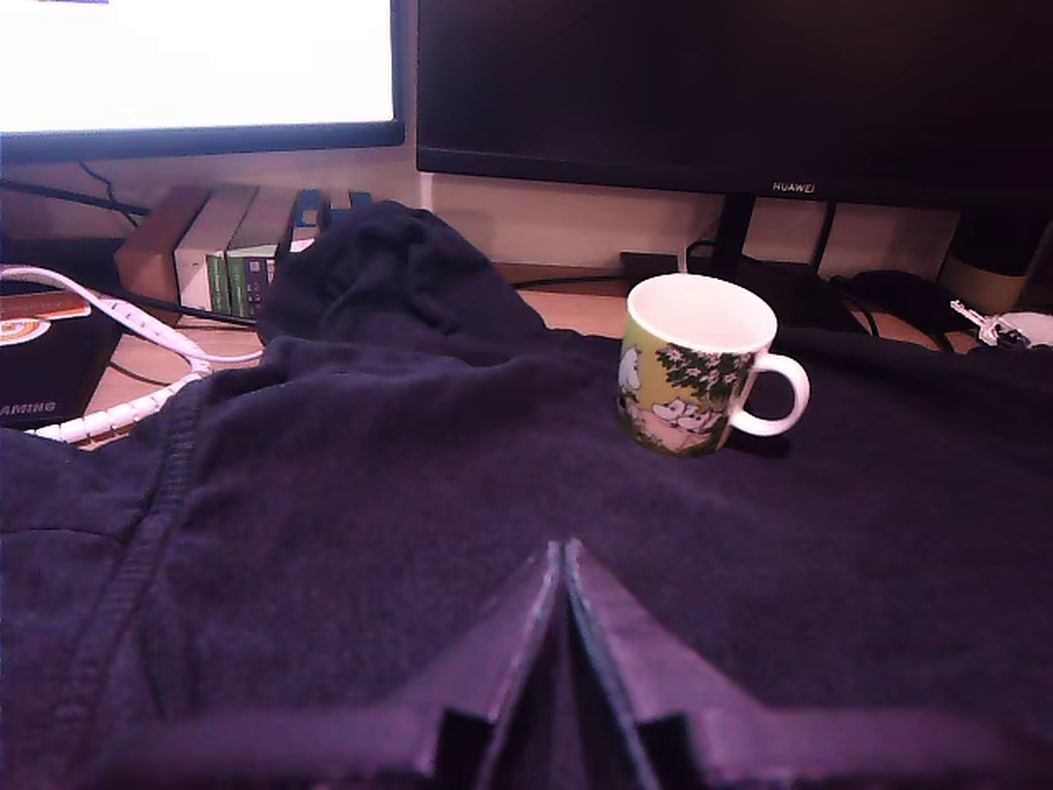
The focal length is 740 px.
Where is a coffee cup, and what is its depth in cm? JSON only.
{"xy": [700, 366], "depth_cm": 38.9}
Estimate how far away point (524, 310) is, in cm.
52.6
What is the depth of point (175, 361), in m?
0.47
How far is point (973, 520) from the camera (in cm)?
39.3
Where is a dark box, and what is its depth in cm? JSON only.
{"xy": [41, 356], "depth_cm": 43.9}
